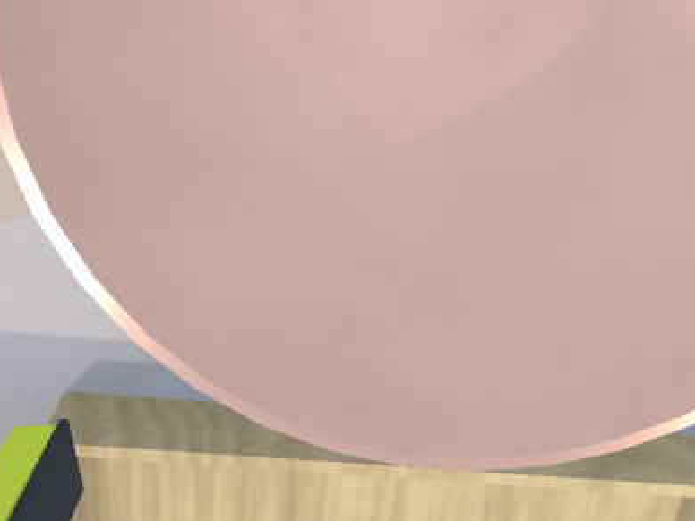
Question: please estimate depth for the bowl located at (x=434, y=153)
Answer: 20.5 cm

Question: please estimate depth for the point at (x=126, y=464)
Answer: 24.9 cm

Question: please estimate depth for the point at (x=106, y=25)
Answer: 17.0 cm

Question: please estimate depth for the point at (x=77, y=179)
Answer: 16.8 cm

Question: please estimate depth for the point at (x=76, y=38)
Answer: 16.5 cm

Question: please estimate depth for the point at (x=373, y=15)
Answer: 19.1 cm

